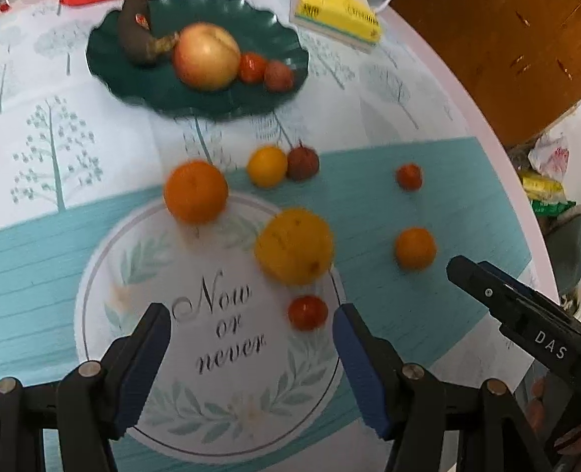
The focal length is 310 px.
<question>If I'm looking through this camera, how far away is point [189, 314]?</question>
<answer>19.8 centimetres</answer>
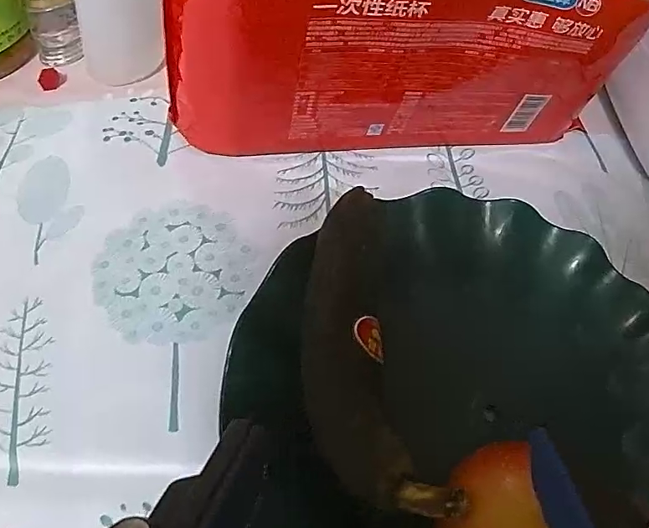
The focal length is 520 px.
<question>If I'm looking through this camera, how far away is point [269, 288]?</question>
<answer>23.1 centimetres</answer>
